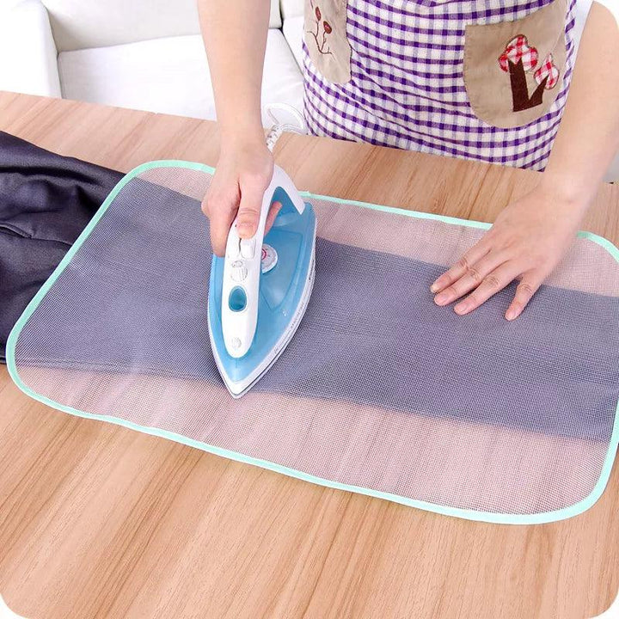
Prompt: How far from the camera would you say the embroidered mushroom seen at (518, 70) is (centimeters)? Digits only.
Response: 148.7

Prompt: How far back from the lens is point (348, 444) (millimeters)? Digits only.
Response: 1235

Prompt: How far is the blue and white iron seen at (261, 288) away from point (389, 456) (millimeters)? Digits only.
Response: 239

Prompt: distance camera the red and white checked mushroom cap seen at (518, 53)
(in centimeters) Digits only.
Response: 147.2

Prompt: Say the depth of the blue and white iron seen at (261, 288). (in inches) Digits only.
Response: 52.0

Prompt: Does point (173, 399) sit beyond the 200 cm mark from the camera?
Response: no

